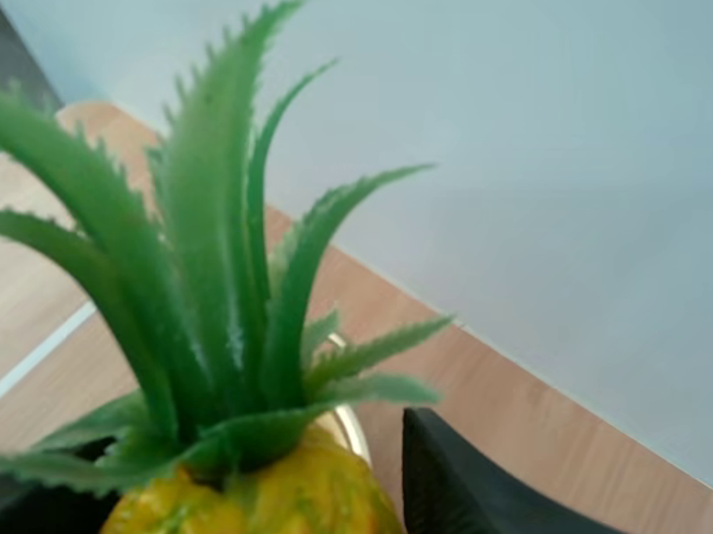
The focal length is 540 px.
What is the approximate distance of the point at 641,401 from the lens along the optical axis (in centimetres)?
36.6

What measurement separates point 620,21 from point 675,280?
13.5 centimetres

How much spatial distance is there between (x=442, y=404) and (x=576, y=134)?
0.25m

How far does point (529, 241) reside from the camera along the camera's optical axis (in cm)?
31.4

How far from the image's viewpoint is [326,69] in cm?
30.0

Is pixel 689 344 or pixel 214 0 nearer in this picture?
pixel 689 344

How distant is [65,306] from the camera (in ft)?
1.56

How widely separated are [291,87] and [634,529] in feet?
1.25

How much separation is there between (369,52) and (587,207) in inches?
5.24

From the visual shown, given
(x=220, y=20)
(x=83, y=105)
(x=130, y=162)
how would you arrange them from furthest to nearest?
(x=83, y=105), (x=130, y=162), (x=220, y=20)

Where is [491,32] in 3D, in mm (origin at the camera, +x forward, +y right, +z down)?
(227, 55, -97)

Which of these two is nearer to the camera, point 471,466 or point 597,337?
point 471,466

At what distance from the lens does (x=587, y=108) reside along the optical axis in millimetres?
226

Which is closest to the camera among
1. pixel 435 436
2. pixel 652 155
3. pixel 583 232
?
pixel 435 436

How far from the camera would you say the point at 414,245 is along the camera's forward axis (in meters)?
0.40

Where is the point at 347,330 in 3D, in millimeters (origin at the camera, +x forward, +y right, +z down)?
(462, -8, 54)

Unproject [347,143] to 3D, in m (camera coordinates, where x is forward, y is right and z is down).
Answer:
(0.353, -0.006, -0.080)

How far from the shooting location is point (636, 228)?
0.26 metres

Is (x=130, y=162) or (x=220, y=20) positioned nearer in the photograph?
(x=220, y=20)

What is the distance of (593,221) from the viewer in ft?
0.89

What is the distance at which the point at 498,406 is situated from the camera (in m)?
0.42

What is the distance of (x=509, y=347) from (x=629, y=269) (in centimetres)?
16.0

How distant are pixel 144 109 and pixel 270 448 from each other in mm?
522
